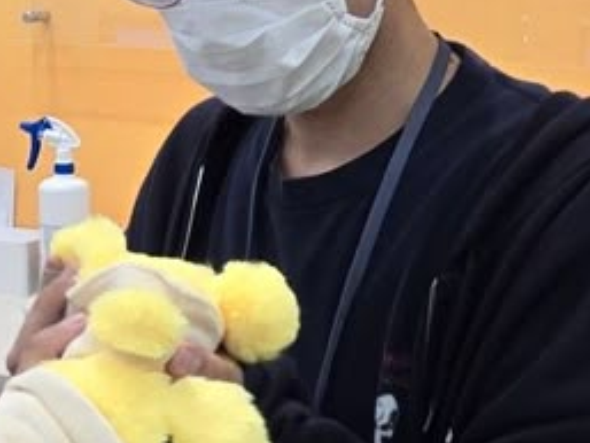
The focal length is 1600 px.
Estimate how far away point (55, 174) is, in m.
2.334
